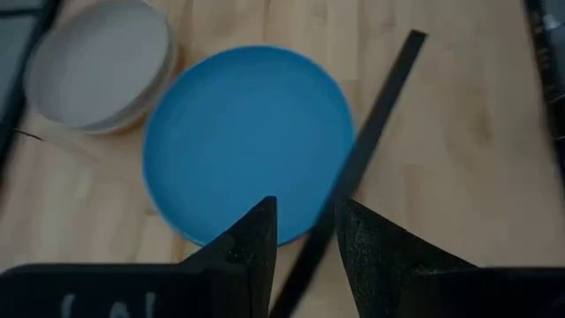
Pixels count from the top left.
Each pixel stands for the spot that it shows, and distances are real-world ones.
Question: Straight-line distance, point column 451, row 35 to point column 520, row 38? A rough figure will do.
Answer: 3 inches.

Question: Camera-wise, point column 451, row 35 or point column 541, row 236, which is closer?
Answer: Point column 541, row 236.

Question: From this vantage point, how far off is point column 520, row 38? A rough figure will do.
Answer: 14 inches.

Question: Are the camera and point column 368, row 59 less than 7 inches apart? Write 1 for yes and 0 for no.
Answer: 0

